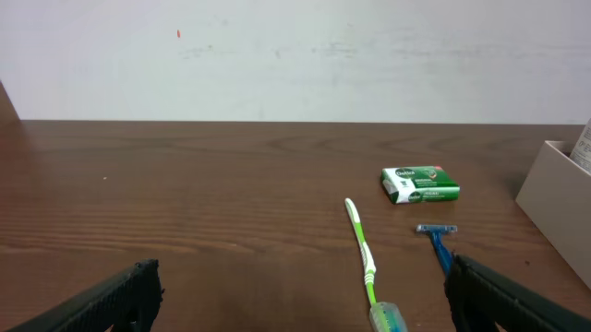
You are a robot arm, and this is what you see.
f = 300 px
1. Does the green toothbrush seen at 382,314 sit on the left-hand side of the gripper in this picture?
No.
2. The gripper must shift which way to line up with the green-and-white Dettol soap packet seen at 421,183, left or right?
Right.
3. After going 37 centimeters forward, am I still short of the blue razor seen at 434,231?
No.
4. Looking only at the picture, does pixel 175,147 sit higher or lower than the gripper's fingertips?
Higher.
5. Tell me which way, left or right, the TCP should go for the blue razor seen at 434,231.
Right.
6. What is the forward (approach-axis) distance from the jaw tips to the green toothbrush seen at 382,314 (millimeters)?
97 millimeters.
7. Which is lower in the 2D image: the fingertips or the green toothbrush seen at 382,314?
The green toothbrush seen at 382,314.
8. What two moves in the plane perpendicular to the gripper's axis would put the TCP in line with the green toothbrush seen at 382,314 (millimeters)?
Right by 71 millimeters and down by 146 millimeters.
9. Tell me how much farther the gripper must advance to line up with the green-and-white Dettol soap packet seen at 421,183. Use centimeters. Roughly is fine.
27 centimeters.
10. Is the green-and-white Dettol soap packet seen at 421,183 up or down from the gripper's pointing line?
Down.
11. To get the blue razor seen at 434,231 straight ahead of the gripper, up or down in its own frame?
Down.
